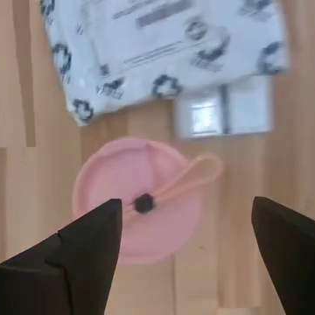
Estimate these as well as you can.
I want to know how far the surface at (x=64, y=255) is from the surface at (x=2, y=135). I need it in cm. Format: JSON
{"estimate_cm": 25.3}
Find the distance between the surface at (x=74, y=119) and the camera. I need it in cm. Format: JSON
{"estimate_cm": 27.6}
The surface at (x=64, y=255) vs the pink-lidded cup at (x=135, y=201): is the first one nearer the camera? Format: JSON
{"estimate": true}
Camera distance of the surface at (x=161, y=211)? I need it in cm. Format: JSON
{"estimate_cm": 18.9}
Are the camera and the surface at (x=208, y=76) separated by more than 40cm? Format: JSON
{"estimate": false}
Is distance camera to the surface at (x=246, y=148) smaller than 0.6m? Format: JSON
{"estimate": true}
